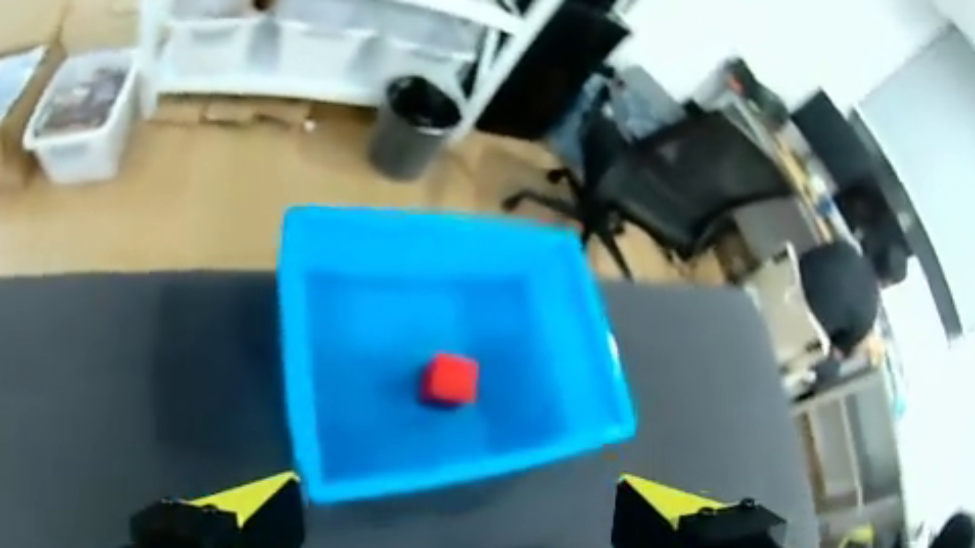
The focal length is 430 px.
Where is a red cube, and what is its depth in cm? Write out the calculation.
Position in the image: (444, 377)
Endpoints: (422, 379), (477, 379)
Size in pixels = 477 - 422 = 55 px
Actual size ~ 3.7 cm
Distance = focal length * actual size / size in pixels = 430 * 3.7 / 55 = 28.9 cm
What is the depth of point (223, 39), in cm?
87.8
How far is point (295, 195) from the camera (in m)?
1.161
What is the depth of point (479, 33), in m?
1.361
